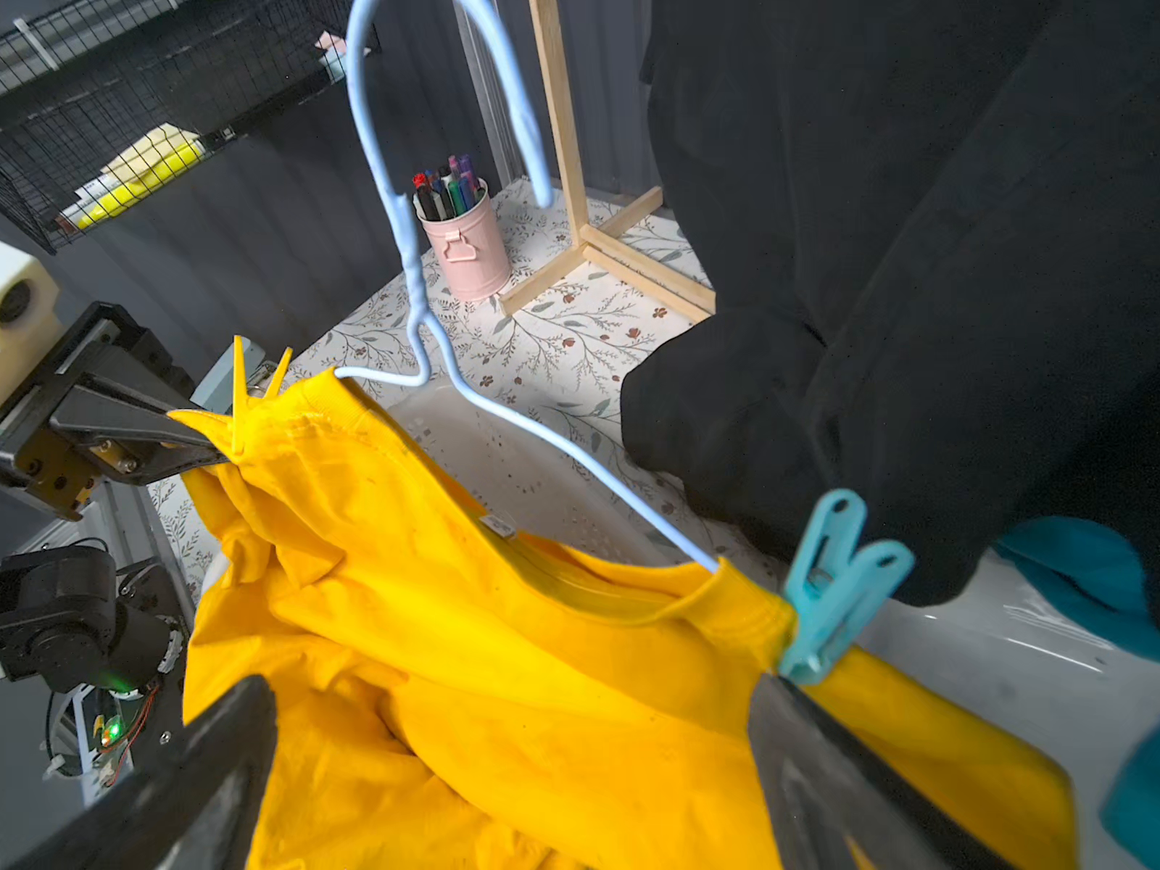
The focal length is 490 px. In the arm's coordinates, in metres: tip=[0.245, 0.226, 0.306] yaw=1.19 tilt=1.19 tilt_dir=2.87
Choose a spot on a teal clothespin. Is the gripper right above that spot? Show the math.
Teal clothespin: at (841, 584)
Spot straight below the gripper: (616, 809)
Gap right in the picture ≈ 0.076 m
Gap up in the picture ≈ 0.030 m
Picture right, in the arm's axes = (cos(yaw), sin(yaw)) = (cos(1.19), sin(1.19)) = (0.372, 0.928)
Picture up, in the arm's axes = (-sin(yaw), cos(yaw)) = (-0.928, 0.372)
Move = gap right · picture right + gap up · picture up = 0.076 · (0.372, 0.928) + 0.030 · (-0.928, 0.372) = (0.000, 0.082) m
Goal = tip + move = (0.245, 0.226) + (0.000, 0.082) = (0.245, 0.308) m
Distance to move = √(0.000² + 0.082²) = 0.082 m
Lined up (within 0.02 m)? 0.082 ≥ 0.02, so no
